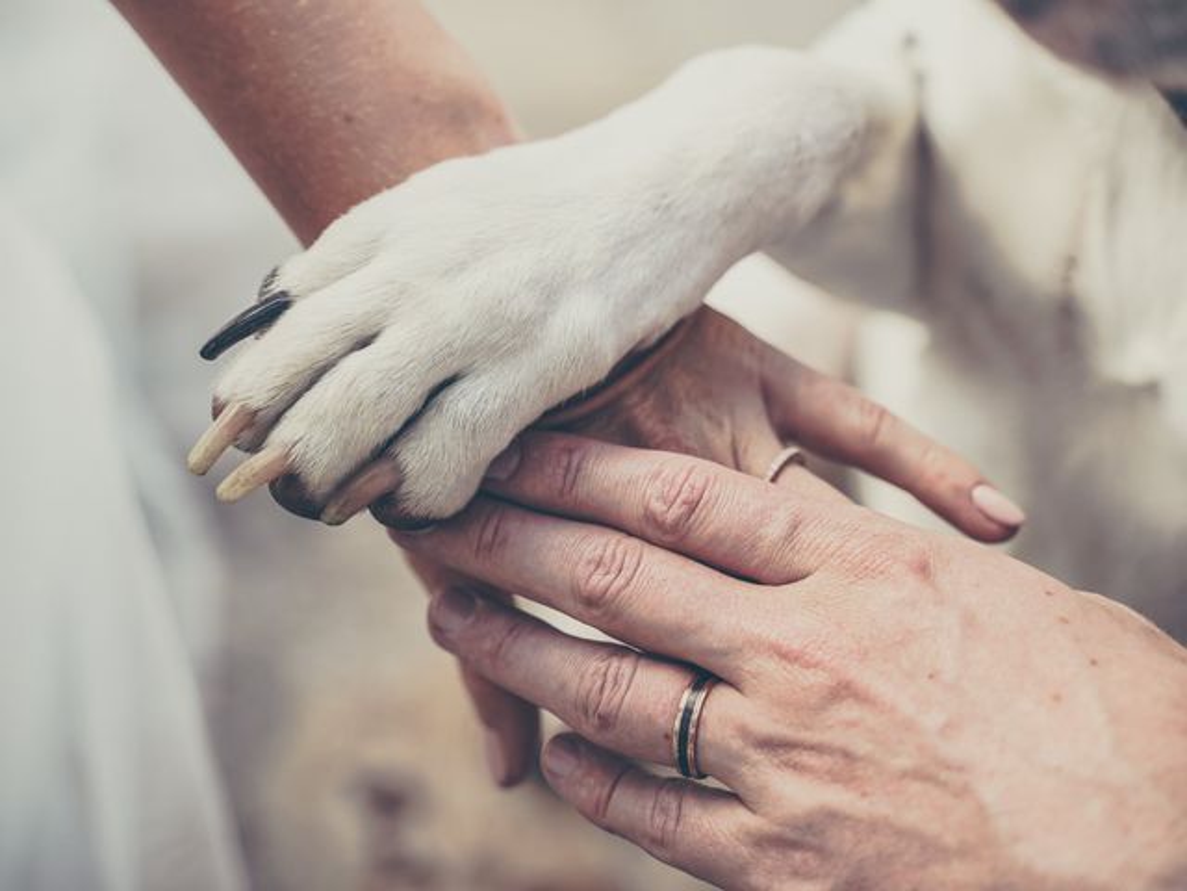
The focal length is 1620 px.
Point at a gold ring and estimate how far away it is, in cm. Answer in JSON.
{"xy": [690, 726], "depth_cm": 33.7}
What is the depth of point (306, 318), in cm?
32.7
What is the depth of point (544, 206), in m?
0.343
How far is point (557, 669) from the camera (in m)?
0.353
